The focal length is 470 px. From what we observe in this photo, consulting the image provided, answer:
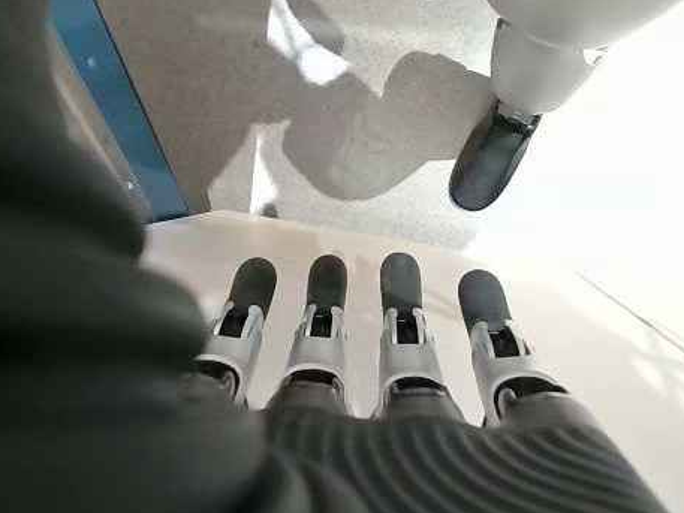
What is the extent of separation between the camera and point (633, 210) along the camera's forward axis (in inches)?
21.51

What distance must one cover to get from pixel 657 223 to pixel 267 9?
0.495 meters

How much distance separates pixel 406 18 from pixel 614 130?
0.255 metres

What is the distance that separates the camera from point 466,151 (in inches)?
21.05

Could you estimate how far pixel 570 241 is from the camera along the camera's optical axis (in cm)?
56.6

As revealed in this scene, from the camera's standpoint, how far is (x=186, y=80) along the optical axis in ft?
1.847

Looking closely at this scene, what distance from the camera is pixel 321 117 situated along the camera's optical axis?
55.9 cm

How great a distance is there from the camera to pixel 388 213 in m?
0.585

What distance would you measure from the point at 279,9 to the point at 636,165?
0.427m

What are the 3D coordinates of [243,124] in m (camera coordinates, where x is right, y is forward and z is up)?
(-0.119, 0.572, 0.160)

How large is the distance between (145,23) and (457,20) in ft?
1.143

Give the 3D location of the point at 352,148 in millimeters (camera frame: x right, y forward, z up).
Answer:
(13, 566, 130)

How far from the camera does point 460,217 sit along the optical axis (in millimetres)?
575

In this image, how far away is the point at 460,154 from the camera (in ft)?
1.781

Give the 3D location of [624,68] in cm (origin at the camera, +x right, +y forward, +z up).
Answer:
(29.3, 50.7, 19.6)

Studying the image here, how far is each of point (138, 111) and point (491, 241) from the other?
0.410 meters

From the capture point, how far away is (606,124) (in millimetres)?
525

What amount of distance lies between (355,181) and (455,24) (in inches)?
7.76
